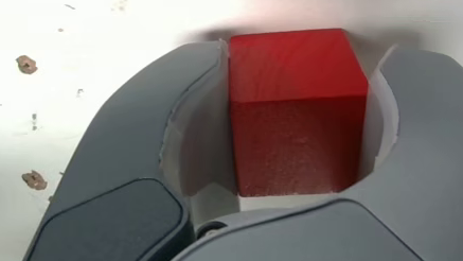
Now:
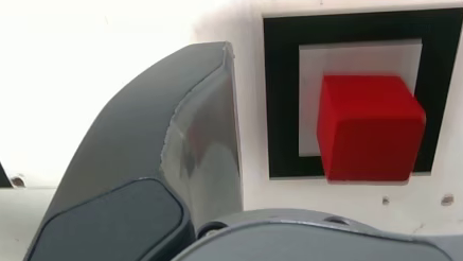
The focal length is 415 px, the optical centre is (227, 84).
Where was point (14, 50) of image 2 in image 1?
out of view
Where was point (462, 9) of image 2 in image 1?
out of view
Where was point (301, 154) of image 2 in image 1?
out of view
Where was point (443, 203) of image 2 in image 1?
[24, 68]
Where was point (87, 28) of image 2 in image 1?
out of view
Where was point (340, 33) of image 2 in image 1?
out of view
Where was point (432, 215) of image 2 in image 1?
[32, 94]
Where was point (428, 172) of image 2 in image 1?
out of view
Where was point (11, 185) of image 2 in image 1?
out of view
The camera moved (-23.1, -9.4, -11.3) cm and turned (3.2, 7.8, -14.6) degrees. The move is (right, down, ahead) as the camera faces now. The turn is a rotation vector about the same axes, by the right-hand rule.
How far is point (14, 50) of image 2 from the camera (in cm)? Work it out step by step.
Same point in image 1: out of view, so can't triangulate
Estimated depth ≈ 22.0 cm
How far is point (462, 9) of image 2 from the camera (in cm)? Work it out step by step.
Same point in image 1: out of view, so can't triangulate
Estimated depth ≈ 19.7 cm
